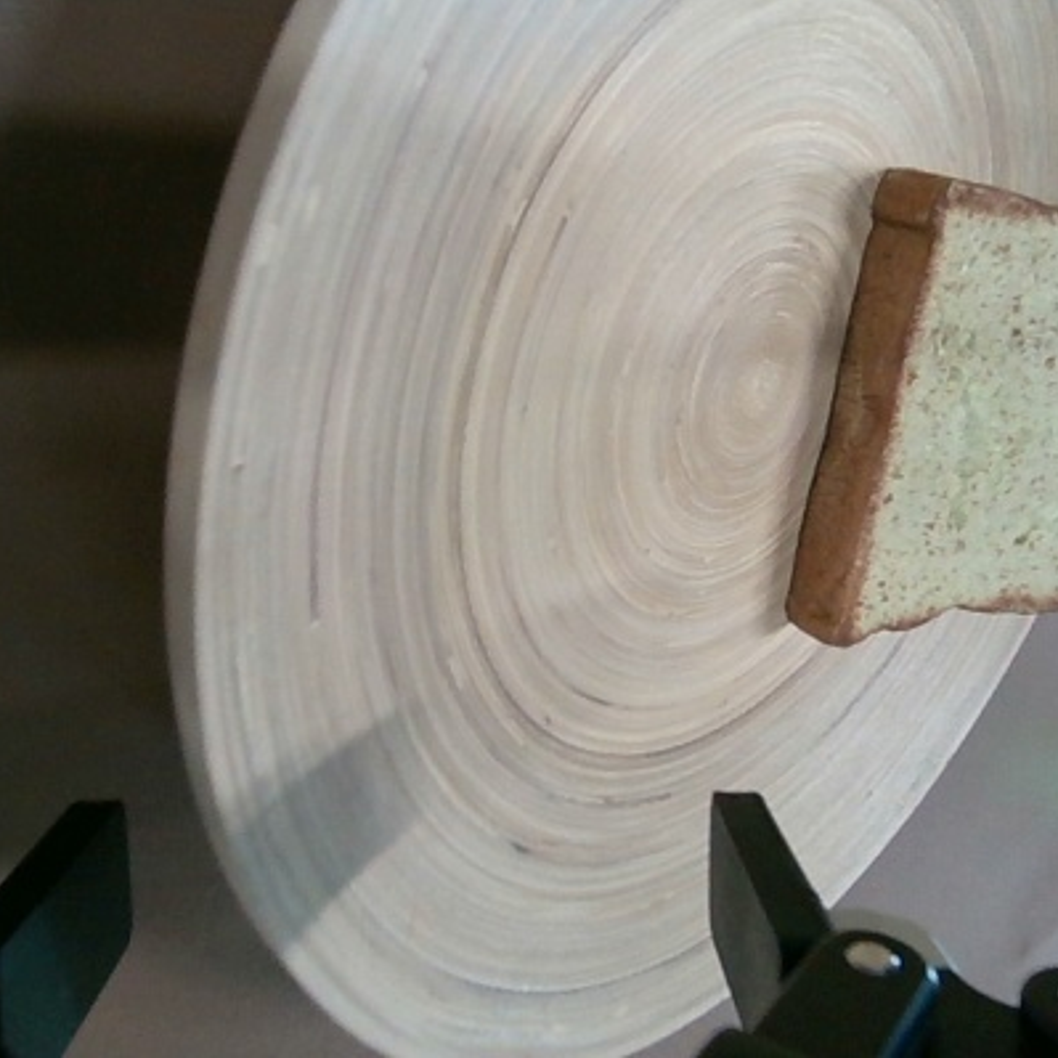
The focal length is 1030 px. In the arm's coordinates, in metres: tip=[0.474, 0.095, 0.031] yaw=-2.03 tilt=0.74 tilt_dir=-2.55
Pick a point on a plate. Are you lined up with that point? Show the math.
Plate: pixel (507, 446)
Spot straight below the gripper: (392, 789)
Offset right in the picture ≈ 0.039 m
Offset up in the picture ≈ 0.046 m
Picture right, in the arm's axes = (cos(yaw), sin(yaw)) = (cos(-2.03), sin(-2.03)) = (-0.443, -0.896)
Picture up, in the arm's axes = (-sin(yaw), cos(yaw)) = (0.896, -0.443)
Move = offset right × picture right + offset up × picture up = 0.039 × (-0.443, -0.896) + 0.046 × (0.896, -0.443) = (0.024, -0.055) m
Target = tip + move = (0.474, 0.095) + (0.024, -0.055) = (0.498, 0.040) m
Distance to move = √(0.024² + (-0.055)²) = 0.060 m
Lined up (within 0.02 m)? 0.060 ≥ 0.02, so no
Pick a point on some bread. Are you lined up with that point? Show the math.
Bread: pixel (1048, 425)
Spot straight below the gripper: (392, 789)
Offset right in the picture ≈ 0.199 m
Offset up in the picture ≈ 0.013 m
Picture right, in the arm's axes = (cos(yaw), sin(yaw)) = (cos(-2.03), sin(-2.03)) = (-0.443, -0.896)
Picture up, in the arm's axes = (-sin(yaw), cos(yaw)) = (0.896, -0.443)
Move = offset right × picture right + offset up × picture up = 0.199 × (-0.443, -0.896) + 0.013 × (0.896, -0.443) = (-0.077, -0.184) m
Target = tip + move = (0.474, 0.095) + (-0.077, -0.184) = (0.397, -0.089) m
Distance to move = √((-0.077)² + (-0.184)²) = 0.199 m
Lined up (within 0.02 m)? 0.199 ≥ 0.02, so no
